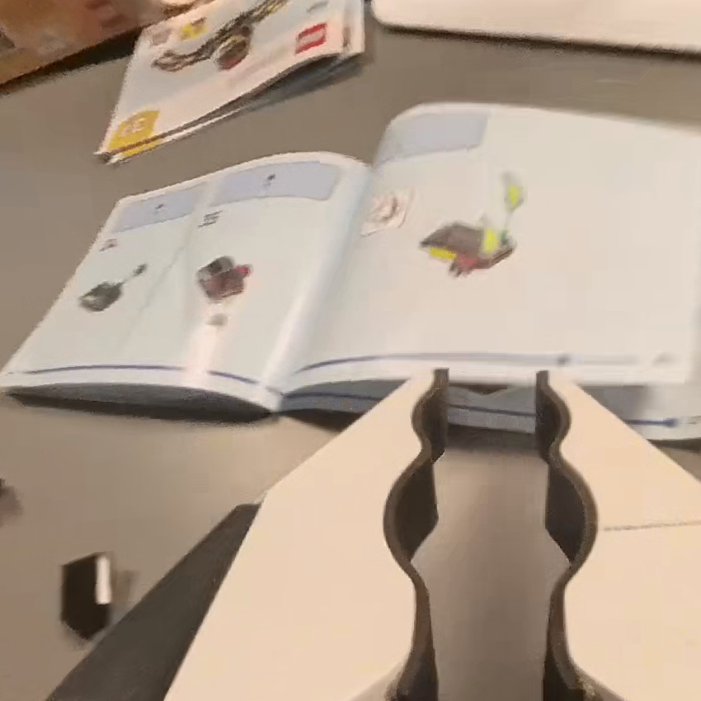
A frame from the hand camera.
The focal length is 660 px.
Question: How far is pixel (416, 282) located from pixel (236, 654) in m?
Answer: 0.141

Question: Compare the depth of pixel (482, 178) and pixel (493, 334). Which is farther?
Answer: pixel (482, 178)

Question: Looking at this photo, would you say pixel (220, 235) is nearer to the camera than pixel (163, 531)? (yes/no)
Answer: No.

